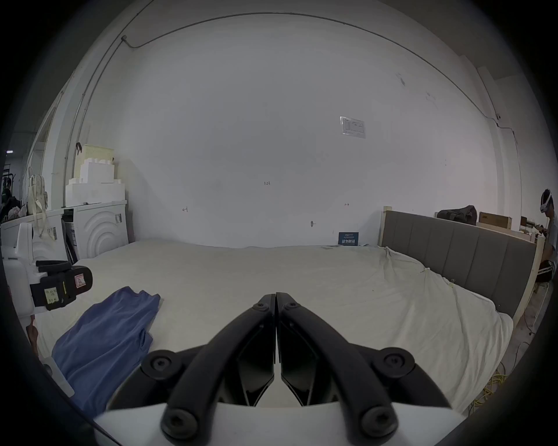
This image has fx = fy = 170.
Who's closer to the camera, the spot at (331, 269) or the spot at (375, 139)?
The spot at (331, 269) is in front.
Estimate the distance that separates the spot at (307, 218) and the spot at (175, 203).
About 102.8 cm, straight-line.
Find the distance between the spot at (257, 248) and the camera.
111.3 cm or so.
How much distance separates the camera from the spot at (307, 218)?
About 118.9 cm from the camera.
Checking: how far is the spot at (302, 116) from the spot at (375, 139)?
Somewhere around 63.2 cm.
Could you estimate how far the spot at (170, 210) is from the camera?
Maybe 114.4 cm.
